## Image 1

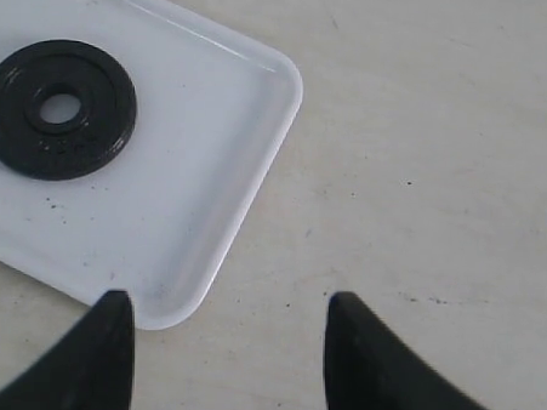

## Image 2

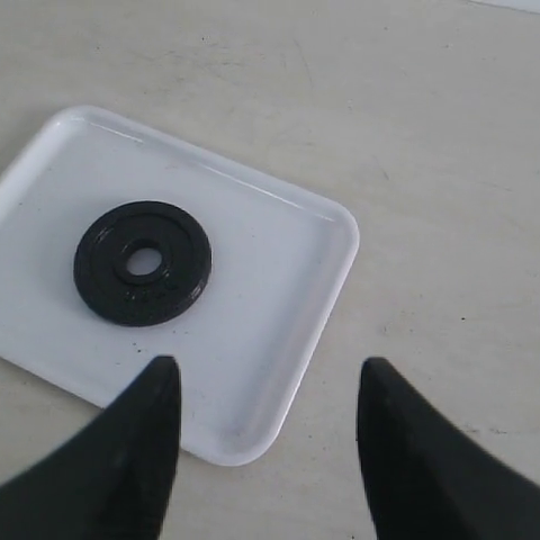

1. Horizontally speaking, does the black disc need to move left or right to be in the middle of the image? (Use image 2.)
Right
